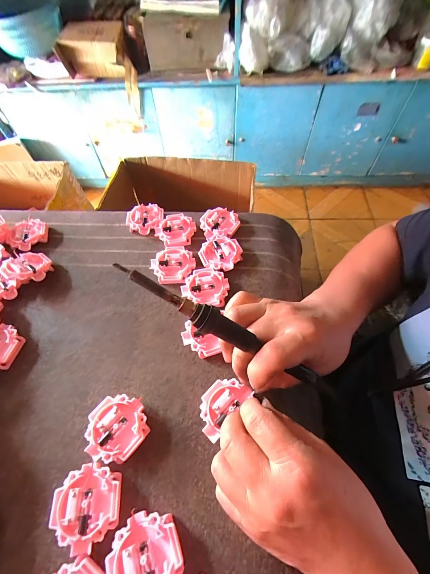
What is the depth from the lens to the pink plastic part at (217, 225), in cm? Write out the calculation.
Opposite edges: (199, 224), (240, 224)
Real size across the line of sight ≈ 5.6 cm
Size in the image = 240 - 199 = 41 px
Focal length ≈ 260 px
Depth = focal length * real size / size in the image = 260 * 5.6 / 41 = 35.5 cm
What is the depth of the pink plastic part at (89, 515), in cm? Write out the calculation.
Opposite edges: (85, 464), (85, 555)
Real size across the line of sight ≈ 7.3 cm
Size in the image = 555 - 464 = 91 px
Depth = focal length * real size / size in the image = 260 * 7.3 / 91 = 20.9 cm
